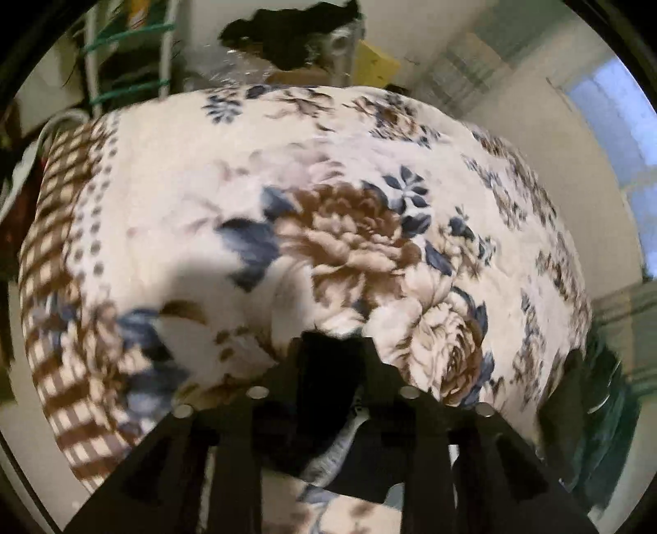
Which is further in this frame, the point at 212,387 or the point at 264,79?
the point at 264,79

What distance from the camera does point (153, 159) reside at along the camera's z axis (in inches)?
7.12

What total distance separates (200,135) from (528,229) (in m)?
0.740

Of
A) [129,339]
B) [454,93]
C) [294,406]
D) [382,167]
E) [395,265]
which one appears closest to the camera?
[294,406]

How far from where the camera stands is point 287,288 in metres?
0.193

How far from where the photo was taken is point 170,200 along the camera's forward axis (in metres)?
0.176

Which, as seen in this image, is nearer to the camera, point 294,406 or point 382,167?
point 294,406

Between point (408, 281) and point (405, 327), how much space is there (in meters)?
0.047

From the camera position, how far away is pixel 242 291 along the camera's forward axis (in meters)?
0.178

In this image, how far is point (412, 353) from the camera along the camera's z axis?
0.224 metres

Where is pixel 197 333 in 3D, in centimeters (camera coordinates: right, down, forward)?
(-9.1, 3.8, 15.3)

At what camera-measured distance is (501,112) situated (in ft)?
3.379

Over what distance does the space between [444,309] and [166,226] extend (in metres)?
0.285

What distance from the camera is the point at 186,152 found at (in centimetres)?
19.7

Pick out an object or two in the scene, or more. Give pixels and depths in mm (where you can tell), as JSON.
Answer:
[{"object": "wire shelf", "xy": [123, 65]}, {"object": "floral blanket", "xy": [328, 185], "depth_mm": 244}]

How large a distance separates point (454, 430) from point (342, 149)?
0.296 m

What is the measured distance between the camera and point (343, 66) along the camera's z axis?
760 millimetres

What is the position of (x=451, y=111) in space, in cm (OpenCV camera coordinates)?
(75.5, -103.6, 119.6)
